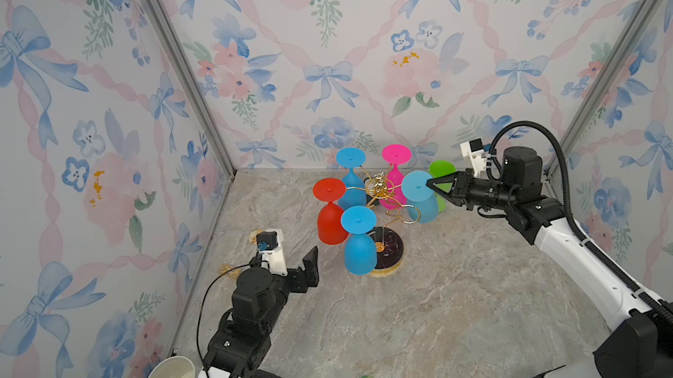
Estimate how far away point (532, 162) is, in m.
0.589
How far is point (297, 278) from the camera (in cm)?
66.4
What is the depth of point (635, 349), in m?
0.418
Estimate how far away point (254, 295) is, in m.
0.529
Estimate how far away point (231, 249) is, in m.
1.030
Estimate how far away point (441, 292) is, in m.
0.945
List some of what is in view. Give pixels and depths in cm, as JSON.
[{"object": "red wine glass", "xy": [329, 190], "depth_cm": 77.3}]
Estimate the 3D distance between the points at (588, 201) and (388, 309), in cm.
73.0
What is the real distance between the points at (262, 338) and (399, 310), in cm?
43.5
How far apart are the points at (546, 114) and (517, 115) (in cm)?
9.0
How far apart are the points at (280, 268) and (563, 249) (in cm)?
49.7
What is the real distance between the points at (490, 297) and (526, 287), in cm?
11.7
